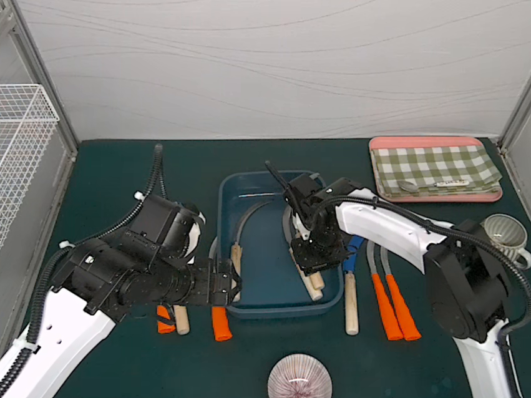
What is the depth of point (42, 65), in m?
1.056
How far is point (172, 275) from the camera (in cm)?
57.8
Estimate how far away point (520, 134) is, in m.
1.222
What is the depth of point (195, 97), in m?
1.146
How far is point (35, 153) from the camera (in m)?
0.749
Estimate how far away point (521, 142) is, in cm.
122.4
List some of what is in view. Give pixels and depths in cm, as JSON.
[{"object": "pink tray", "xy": [377, 143], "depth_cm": 121.5}, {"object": "blue plastic storage box", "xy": [253, 218], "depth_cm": 107.9}, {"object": "orange sickle beside box", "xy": [221, 327], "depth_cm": 89.5}, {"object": "green checkered cloth", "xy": [417, 171], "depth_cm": 116.8}, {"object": "striped ceramic mug", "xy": [508, 233], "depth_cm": 102.5}, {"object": "purple striped bowl", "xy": [300, 386], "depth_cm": 82.5}]
